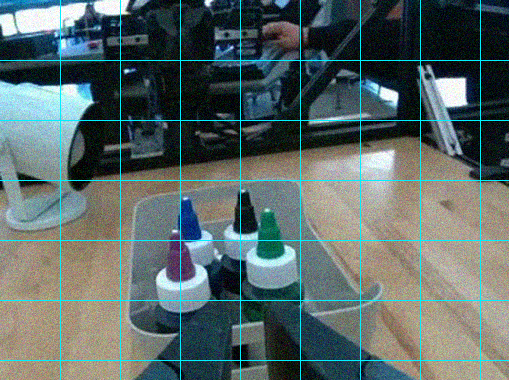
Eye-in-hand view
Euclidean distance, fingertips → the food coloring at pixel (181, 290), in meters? 0.136 m.
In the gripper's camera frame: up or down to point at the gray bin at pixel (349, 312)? Down.
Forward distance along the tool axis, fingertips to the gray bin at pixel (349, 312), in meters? 0.123 m.
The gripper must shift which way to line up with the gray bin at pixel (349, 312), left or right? Right.
